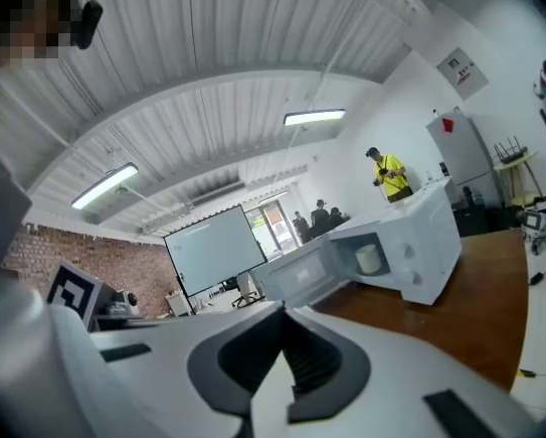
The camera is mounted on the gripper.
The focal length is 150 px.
Q: Estimate the camera's range to pixel column 420, row 214. No need to be exact.
A: 10 inches
Q: Checking: how far is the cup seen at column 366, row 260 from my camera right now? No need to be exact.
A: 19 inches
Q: Checking: how far is the cup seen at column 366, row 260 from pixel column 175, row 247? No need to be exact.
A: 84 inches
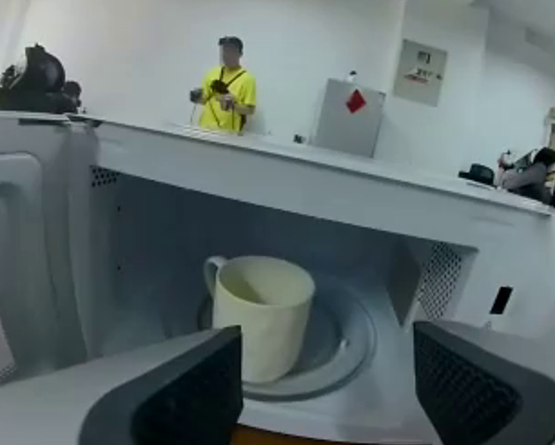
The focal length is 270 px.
Q: Estimate the camera's range to the cream cup seen at column 265, row 316. No need to be exact.
A: 9 inches
Q: Checking: how far is pixel column 296, row 336 from my camera right now? No need to be exact.
A: 9 inches
Q: Checking: how far is pixel column 541, row 246 from the cream cup seen at column 265, row 316? No need to be exact.
A: 8 inches
